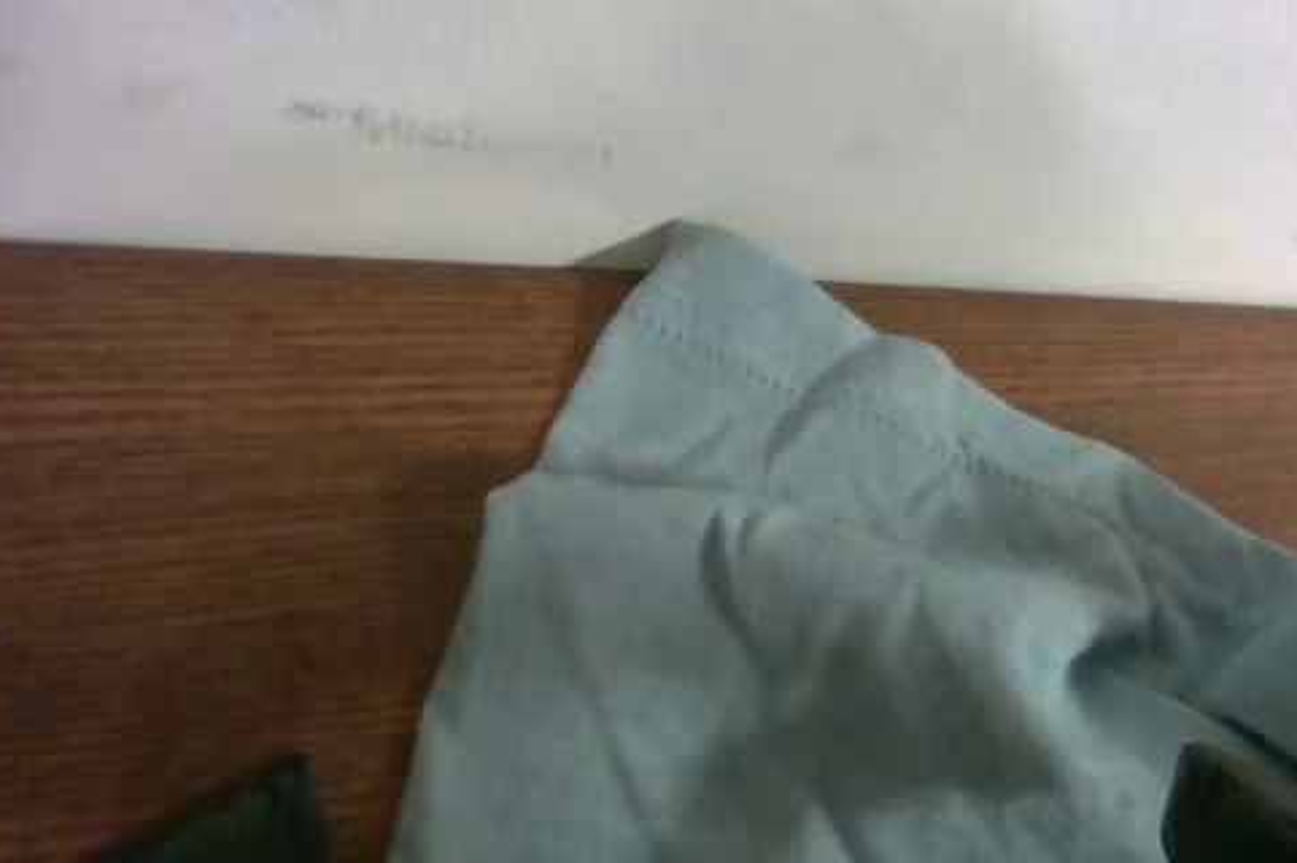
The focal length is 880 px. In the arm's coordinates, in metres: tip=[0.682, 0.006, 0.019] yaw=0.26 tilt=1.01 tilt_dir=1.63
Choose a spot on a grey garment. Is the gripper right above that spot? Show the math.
Grey garment: pixel (864, 629)
Where the gripper would land: (686, 831)
Error right in the image ≈ 0.024 m
Error up in the image ≈ 0.029 m
Image right, in the arm's axes = (cos(yaw), sin(yaw)) = (cos(0.26), sin(0.26)) = (0.966, 0.257)
Image up, in the arm's axes = (-sin(yaw), cos(yaw)) = (-0.257, 0.966)
Move = error right * image right + error up * image up = 0.024 * (0.966, 0.257) + 0.029 * (-0.257, 0.966) = (0.016, 0.034) m
New position = tip + move = (0.682, 0.006) + (0.016, 0.034) = (0.698, 0.040) m
Length of the move = sqrt(0.016^2 + 0.034^2) = 0.038 m
Lined up (within 0.02 m)? 0.038 >= 0.02, so no
